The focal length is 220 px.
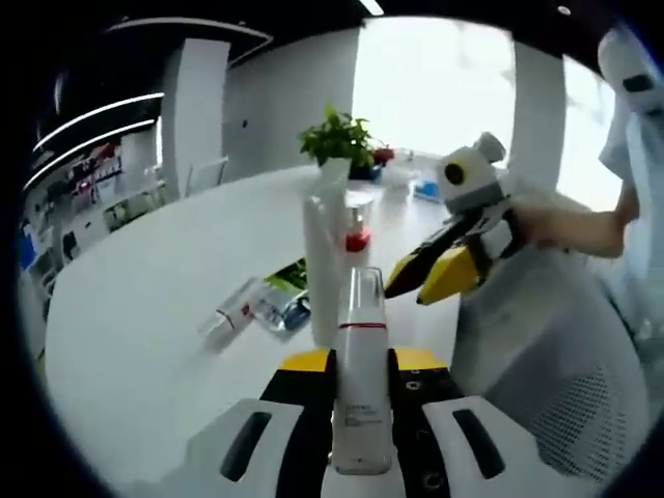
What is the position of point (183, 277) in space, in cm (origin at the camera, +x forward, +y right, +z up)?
(32.1, -32.3, -4.1)

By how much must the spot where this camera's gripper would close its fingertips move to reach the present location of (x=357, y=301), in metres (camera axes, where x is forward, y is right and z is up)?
(0.006, 0.004, 0.023)

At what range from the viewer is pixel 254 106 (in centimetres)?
220.7

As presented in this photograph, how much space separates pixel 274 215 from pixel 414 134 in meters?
1.879

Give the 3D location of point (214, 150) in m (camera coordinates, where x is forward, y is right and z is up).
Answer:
(2.074, -1.720, 1.285)

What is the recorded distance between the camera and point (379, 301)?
5.17 inches

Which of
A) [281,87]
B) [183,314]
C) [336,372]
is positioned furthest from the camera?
[281,87]

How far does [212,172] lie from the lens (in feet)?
3.415

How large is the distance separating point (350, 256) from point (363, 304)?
0.264ft

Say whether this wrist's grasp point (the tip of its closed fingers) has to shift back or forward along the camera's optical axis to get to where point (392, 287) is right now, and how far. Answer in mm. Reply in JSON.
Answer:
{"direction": "forward", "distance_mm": 58}

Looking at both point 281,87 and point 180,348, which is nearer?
point 180,348

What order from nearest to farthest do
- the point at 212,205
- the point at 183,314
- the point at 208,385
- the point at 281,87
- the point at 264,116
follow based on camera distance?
the point at 208,385 < the point at 183,314 < the point at 212,205 < the point at 281,87 < the point at 264,116

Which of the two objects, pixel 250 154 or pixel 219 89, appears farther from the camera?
pixel 250 154

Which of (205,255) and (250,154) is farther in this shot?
(250,154)

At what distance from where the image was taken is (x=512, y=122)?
1.424 meters

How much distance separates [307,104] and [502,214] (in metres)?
2.654

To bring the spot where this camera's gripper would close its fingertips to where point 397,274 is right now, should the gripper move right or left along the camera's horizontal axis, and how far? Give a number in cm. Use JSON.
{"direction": "right", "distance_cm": 4.0}

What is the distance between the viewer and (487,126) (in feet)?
5.118

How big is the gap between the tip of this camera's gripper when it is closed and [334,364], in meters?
0.024

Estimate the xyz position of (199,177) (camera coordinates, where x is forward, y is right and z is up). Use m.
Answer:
(0.917, -0.834, 0.419)

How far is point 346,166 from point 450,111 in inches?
60.40

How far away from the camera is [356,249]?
0.671 ft

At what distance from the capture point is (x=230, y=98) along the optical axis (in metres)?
2.203

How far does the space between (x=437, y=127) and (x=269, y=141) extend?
2.013 m

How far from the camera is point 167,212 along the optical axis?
63.4 cm

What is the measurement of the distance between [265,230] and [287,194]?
34.9 centimetres

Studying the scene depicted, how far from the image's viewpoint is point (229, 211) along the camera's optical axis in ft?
2.064
